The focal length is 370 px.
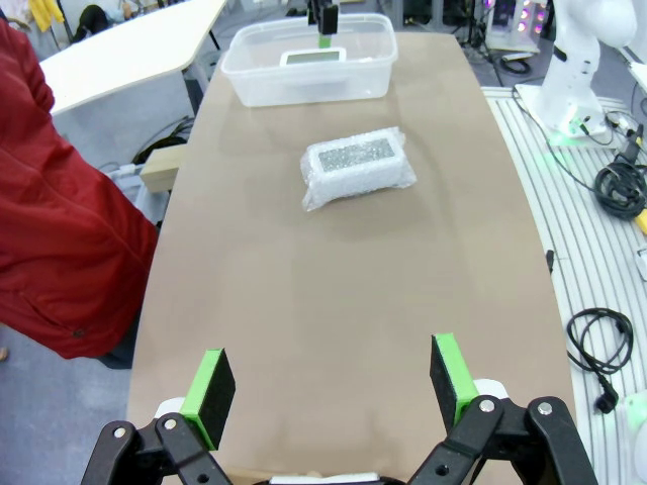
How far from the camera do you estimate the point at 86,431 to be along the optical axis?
1.257 meters

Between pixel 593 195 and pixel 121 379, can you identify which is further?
pixel 121 379

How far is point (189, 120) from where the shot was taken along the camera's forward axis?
2116mm

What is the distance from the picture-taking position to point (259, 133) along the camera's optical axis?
2.153ft

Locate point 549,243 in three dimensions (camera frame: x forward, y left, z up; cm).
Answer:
(62.7, -43.7, 1.1)

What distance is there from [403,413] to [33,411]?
1.925 metres

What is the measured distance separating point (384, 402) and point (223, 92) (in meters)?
0.692

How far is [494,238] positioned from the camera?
49.7 centimetres

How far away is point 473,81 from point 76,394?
6.338ft

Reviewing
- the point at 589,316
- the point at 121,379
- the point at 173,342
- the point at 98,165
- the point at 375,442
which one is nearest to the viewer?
the point at 375,442

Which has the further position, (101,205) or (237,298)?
(101,205)

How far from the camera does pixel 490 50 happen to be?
217.6 centimetres

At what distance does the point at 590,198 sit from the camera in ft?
2.189

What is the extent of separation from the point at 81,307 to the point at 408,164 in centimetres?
61.1

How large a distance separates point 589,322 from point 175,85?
2.766 m

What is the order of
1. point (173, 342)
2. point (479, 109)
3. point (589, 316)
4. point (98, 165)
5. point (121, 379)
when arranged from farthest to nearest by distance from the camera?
point (98, 165) > point (121, 379) > point (479, 109) > point (589, 316) > point (173, 342)

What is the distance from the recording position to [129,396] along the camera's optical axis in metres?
0.435

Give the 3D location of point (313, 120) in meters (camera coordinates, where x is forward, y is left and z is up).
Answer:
(0.658, 0.022, 0.239)

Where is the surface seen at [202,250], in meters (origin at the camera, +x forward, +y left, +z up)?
(0.542, 0.188, -0.002)

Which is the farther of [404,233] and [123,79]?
[123,79]

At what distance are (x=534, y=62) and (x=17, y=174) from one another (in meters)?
2.901

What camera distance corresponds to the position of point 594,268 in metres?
0.588

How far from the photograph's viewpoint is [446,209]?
530 mm
